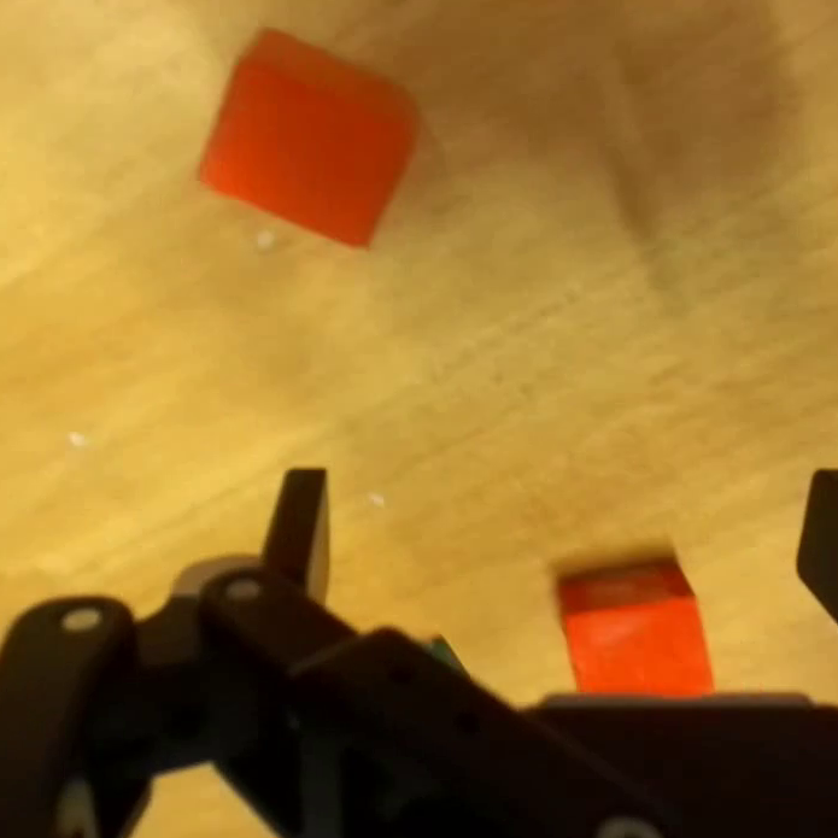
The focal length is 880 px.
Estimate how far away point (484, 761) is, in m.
0.077
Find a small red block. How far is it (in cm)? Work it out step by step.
Position in the image: (308, 154)
Opposite edges: (225, 101), (400, 175)
Size in the image = √((400 - 225)² + (175 - 101)²) = 190 px
Physical size ≈ 3.6 cm
Depth = focal length × physical size / size in the image = 880 × 3.6 / 190 = 16.7 cm
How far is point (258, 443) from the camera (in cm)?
25.7
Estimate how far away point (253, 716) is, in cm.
11.5
